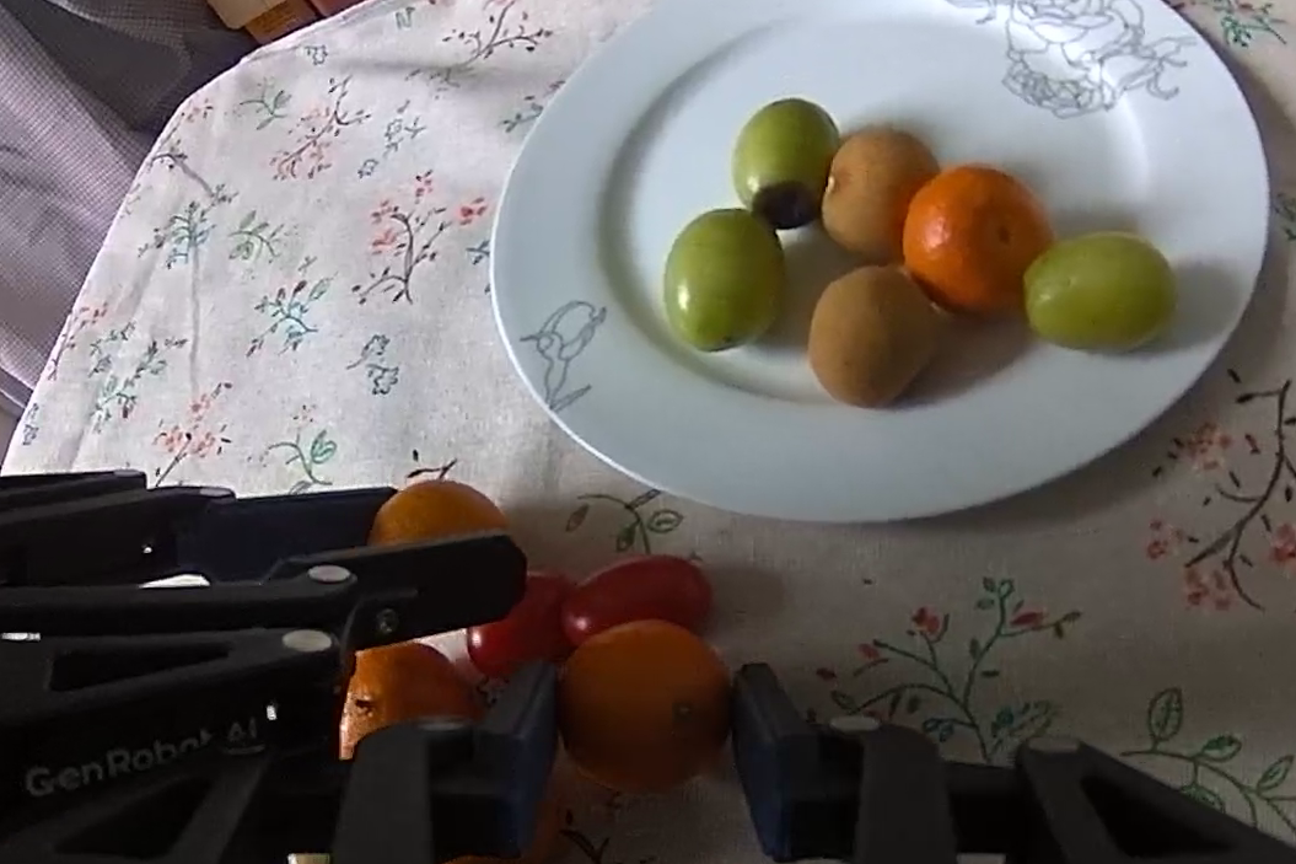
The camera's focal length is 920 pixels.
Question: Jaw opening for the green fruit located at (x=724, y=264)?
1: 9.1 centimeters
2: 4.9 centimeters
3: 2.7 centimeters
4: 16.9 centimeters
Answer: 3

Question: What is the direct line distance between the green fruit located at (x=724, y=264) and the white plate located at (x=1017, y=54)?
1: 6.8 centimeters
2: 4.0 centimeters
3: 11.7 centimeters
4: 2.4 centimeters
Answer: 3

